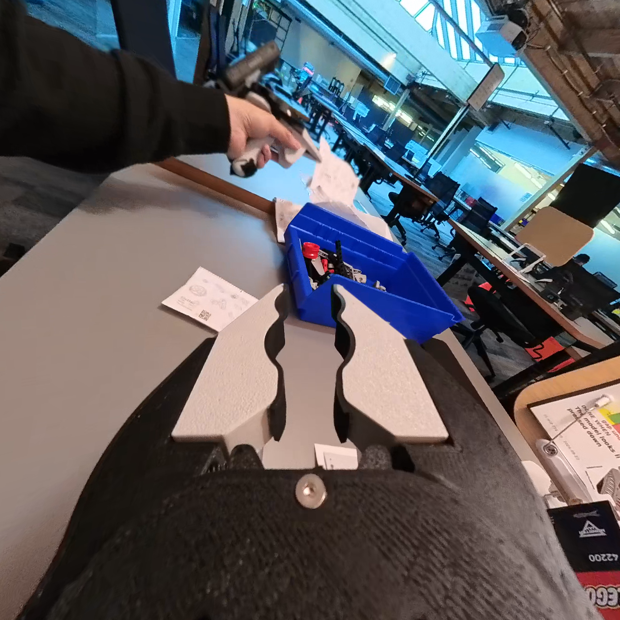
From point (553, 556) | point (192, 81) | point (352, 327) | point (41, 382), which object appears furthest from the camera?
point (192, 81)

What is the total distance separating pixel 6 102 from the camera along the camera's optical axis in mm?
227

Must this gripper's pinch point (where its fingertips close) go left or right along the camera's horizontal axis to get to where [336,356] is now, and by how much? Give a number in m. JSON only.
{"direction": "right", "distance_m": 0.040}

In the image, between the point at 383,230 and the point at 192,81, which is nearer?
the point at 383,230

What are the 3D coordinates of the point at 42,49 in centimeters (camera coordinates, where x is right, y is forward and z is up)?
(-24.0, 23.3, 23.3)

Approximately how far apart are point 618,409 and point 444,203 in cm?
540.5

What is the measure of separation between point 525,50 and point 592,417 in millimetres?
6439

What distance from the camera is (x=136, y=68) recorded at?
0.932 feet

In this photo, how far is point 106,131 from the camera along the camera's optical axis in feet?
0.929

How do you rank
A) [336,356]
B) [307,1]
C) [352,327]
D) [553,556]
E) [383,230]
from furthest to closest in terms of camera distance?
[307,1] > [383,230] > [336,356] > [352,327] > [553,556]

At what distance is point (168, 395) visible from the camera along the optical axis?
0.073 meters

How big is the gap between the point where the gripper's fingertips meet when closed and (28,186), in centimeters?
183.9

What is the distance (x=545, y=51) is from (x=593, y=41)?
1.831ft

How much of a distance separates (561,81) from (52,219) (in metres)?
7.285

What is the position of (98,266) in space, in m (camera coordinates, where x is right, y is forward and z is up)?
(-0.234, 0.289, 0.048)

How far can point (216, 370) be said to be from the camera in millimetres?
80

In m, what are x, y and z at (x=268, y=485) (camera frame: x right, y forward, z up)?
(-0.008, 0.050, -0.034)

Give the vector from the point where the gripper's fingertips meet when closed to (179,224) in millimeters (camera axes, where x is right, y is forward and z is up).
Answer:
(-206, 259, 121)

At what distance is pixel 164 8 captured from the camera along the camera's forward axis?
911 millimetres

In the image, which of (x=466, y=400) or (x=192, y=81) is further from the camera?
(x=192, y=81)

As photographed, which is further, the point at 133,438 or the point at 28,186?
the point at 28,186

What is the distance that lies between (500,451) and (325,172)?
53.3 centimetres

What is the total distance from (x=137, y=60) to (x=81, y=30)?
16.951 ft

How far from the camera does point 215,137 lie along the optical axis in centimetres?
35.4

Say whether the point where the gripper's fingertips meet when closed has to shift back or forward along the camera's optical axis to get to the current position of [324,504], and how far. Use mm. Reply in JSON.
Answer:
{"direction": "back", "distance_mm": 105}

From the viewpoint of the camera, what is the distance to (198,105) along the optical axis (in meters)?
0.328

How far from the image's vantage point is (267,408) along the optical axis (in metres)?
0.069
